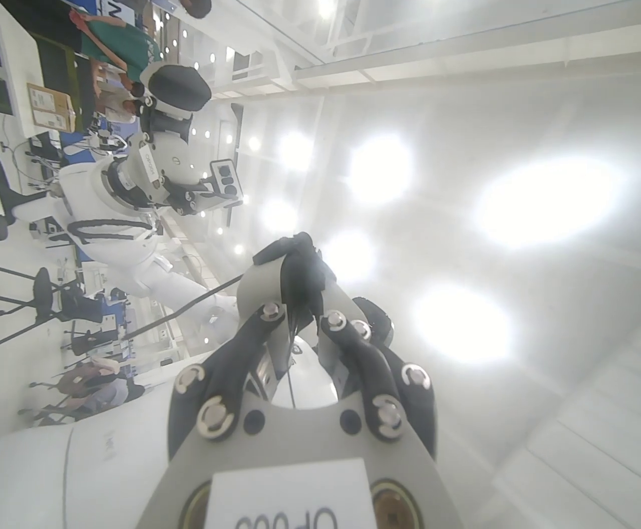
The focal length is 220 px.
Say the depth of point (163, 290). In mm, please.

Roughly 455 mm.

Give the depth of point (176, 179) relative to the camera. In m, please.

Roughly 0.266 m.

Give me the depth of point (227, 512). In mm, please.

Roughly 49 mm.

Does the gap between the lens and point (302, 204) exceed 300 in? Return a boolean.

False

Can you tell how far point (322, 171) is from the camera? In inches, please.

Roughly 134.0 in.

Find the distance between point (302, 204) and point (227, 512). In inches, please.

Roughly 154.0 in.

